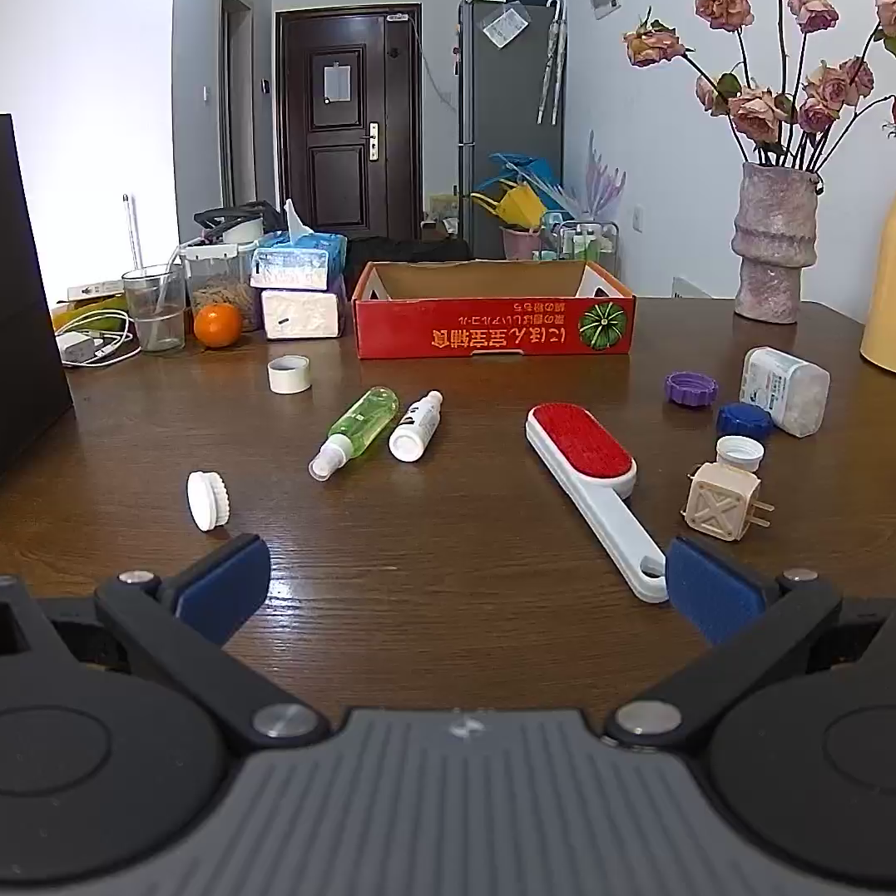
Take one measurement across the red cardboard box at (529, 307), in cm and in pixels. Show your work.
True span ~ 32.4 cm
Edge pixels: (354, 311), (635, 305)
Span in pixels = sqrt((635 - 354)**2 + (311 - 305)**2) = 281 px
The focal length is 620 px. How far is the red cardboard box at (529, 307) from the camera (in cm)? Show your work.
Depth = focal length * true span / span in pixels = 620 * 32.4 / 281 = 71.5 cm
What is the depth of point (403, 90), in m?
4.55
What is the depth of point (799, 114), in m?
0.70
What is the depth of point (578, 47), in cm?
272.6
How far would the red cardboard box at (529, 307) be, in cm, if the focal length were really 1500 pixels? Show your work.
Depth = focal length * true span / span in pixels = 1500 * 32.4 / 281 = 173.0 cm
